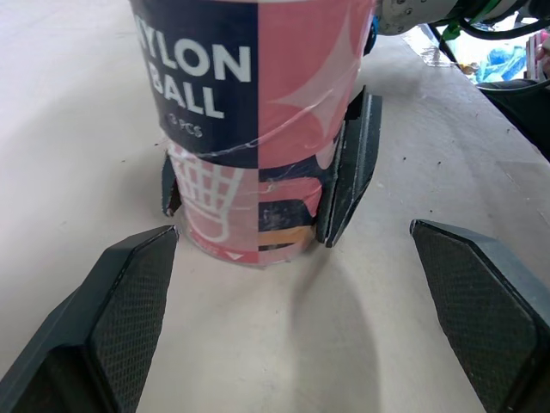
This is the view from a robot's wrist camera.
### Depth check: is the spot at pixel <24, 229> in front of the spot at pixel <260, 18> from the camera's point of view?
No

### Taking the spot at pixel <192, 31> as the reference, how far behind it is the spot at pixel <226, 379> in depth? Use a full sentence.
The depth gap between the spot at pixel <192, 31> and the farther spot at pixel <226, 379> is 3.1 cm.

### Tell me how far into the scene the spot at pixel <499, 259> sits, measured from the camera. Use a full sentence.
In camera coordinates, the spot at pixel <499, 259> has a depth of 6.9 cm.

### Say the depth of the spot at pixel <523, 229>. Use a full sentence.
From the viewpoint of this photo, the spot at pixel <523, 229> is 14.2 cm away.

### What's the depth to the spot at pixel <0, 265>? Use a full sentence.
The camera is separated from the spot at pixel <0, 265> by 12.5 cm.

